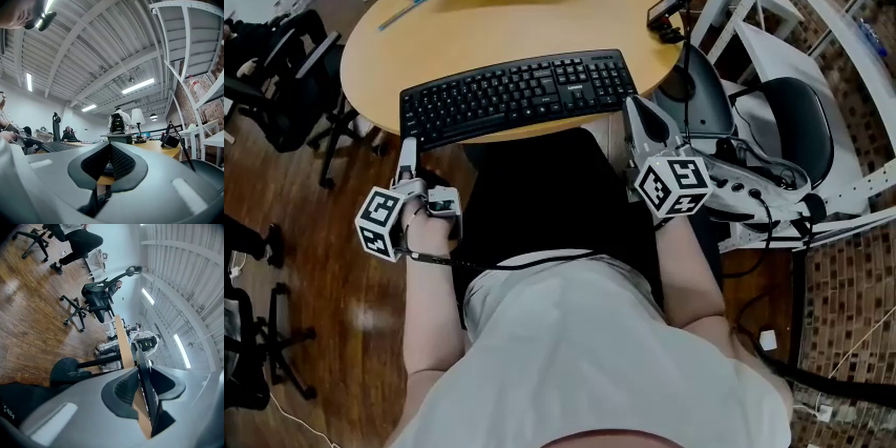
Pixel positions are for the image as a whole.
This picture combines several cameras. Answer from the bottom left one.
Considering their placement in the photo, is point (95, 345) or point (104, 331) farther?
point (104, 331)

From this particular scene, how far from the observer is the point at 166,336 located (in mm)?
2856

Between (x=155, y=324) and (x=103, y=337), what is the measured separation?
11.593 ft

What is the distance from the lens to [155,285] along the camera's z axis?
2483 mm

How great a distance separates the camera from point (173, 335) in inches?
96.87

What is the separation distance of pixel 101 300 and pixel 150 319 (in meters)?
4.44

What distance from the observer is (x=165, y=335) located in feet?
9.47

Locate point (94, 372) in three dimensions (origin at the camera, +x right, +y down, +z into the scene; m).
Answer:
(-0.368, 0.747, 1.252)

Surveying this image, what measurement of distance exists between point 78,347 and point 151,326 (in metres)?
4.96

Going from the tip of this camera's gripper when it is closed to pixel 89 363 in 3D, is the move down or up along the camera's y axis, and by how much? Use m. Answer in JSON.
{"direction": "down", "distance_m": 0.335}

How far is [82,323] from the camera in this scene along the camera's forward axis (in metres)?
1.16

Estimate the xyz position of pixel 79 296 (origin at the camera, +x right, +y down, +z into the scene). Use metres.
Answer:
(-0.806, -0.936, 1.401)

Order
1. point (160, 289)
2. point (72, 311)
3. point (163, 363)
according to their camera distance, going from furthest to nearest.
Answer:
point (163, 363) → point (160, 289) → point (72, 311)

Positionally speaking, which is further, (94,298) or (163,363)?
(163,363)

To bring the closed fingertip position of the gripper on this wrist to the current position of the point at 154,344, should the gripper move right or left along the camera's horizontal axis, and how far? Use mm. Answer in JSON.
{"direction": "right", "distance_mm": 802}

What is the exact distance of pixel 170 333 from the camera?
2627 millimetres

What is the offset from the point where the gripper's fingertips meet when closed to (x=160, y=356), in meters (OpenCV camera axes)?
(3.529, 1.508, 3.840)

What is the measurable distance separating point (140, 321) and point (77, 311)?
6093mm

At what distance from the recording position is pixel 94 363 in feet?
2.90

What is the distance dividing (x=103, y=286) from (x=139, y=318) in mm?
5810

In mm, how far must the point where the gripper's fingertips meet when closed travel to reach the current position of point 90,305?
956

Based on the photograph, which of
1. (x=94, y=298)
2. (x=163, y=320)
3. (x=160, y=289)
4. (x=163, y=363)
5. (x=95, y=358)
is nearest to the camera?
(x=94, y=298)

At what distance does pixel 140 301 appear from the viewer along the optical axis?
14.715 ft

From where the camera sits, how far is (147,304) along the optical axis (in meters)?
3.86

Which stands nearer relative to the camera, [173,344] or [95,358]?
[95,358]

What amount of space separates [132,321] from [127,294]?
108.85 inches

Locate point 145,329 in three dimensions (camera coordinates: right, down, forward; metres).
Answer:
(2.697, -0.557, 4.885)
